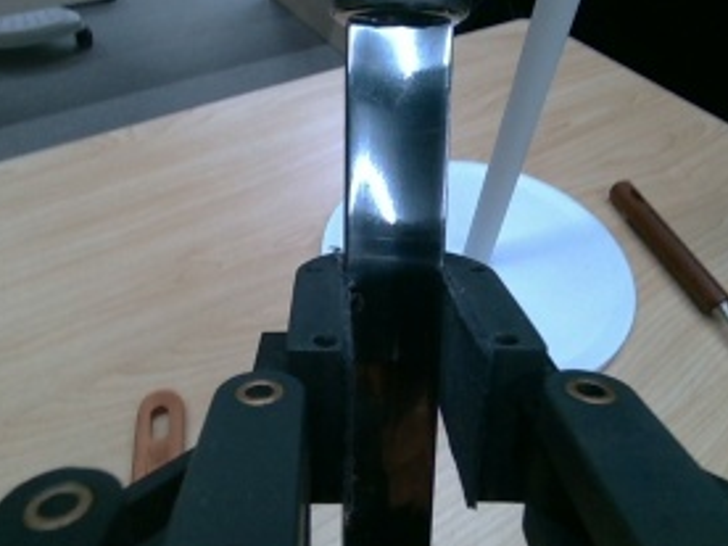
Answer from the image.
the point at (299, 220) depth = 16.5in
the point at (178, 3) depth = 75.6in
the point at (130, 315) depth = 13.8in
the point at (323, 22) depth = 70.1in
